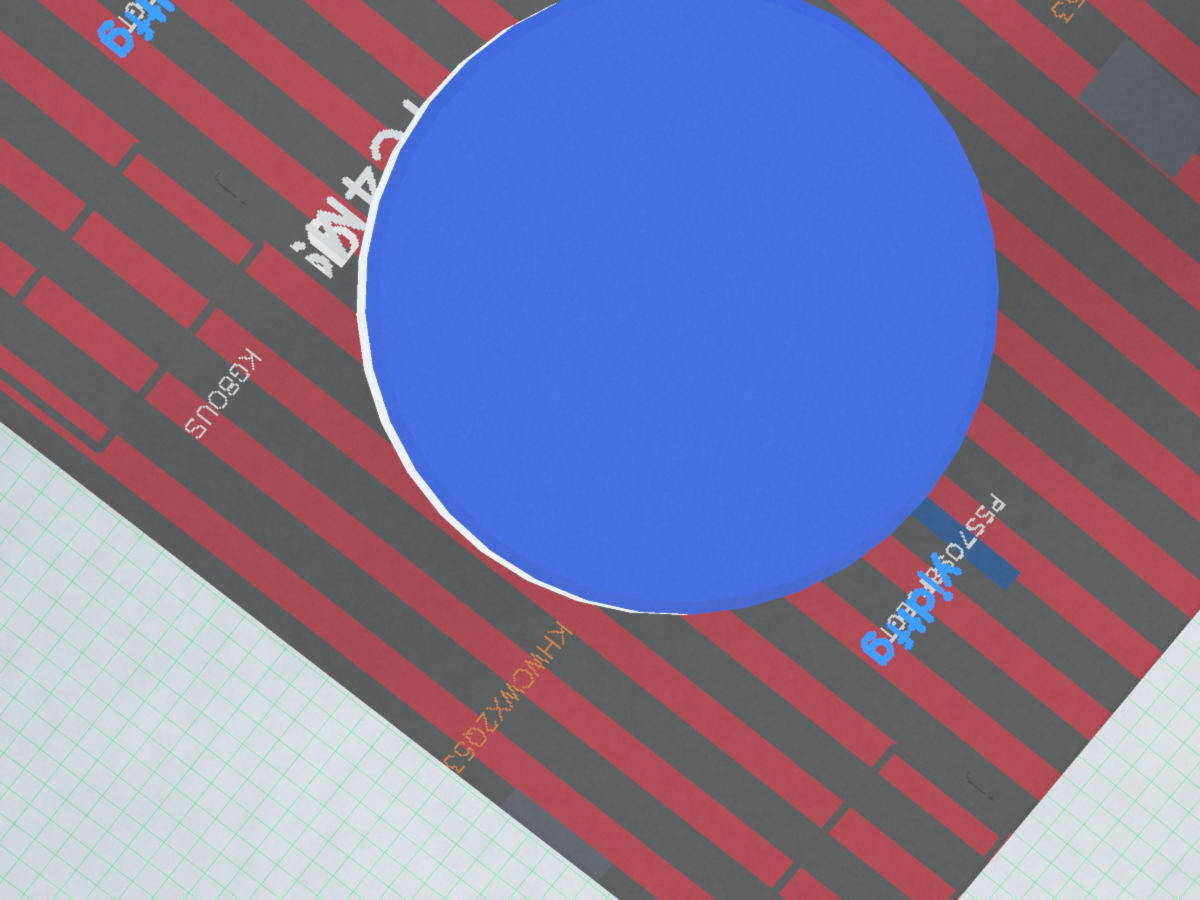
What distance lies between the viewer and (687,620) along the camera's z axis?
1.087ft

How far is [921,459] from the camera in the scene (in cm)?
19.1

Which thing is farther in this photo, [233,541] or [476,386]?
[233,541]

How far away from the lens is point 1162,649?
335mm

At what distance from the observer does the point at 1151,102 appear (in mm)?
325

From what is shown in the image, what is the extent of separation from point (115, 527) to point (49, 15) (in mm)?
707

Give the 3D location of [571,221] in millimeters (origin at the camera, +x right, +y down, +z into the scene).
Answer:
(-4, -29, 187)

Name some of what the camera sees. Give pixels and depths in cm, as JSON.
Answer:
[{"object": "jar", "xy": [677, 299], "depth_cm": 18.8}]

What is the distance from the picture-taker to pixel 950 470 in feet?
1.08

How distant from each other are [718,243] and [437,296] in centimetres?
3.6

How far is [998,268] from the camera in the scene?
1.072 feet

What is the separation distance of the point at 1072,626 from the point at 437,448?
19.6 cm

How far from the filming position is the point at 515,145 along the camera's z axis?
18.6cm

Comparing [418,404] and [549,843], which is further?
[549,843]

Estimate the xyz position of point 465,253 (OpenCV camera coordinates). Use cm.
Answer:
(-1.7, -2.5, 18.7)

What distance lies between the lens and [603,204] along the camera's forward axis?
18.7 cm

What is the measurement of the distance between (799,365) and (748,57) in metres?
0.04
